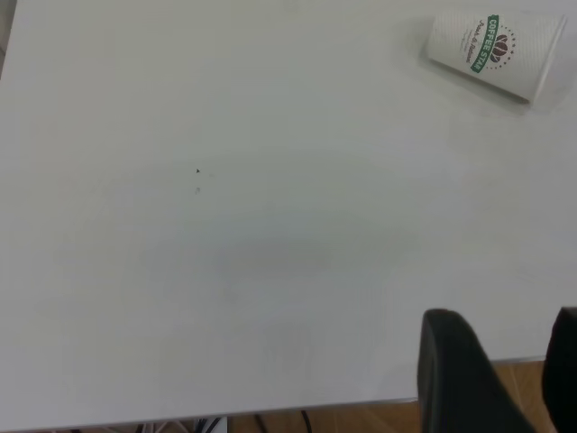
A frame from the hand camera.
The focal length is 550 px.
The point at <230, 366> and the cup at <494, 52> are 39.0 cm apart.
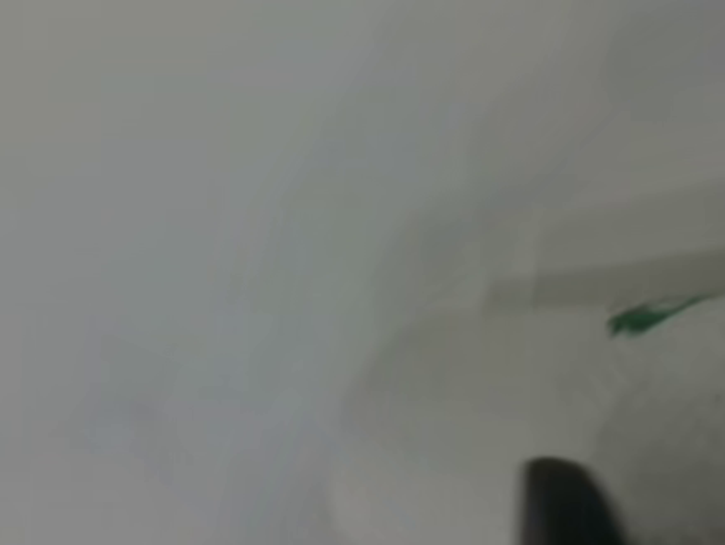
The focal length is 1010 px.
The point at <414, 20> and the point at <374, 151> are 3.5 cm apart.
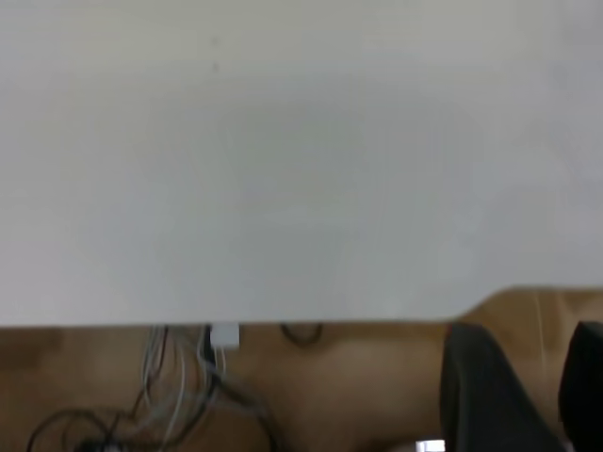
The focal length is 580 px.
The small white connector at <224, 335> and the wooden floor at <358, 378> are 33.3 cm apart.
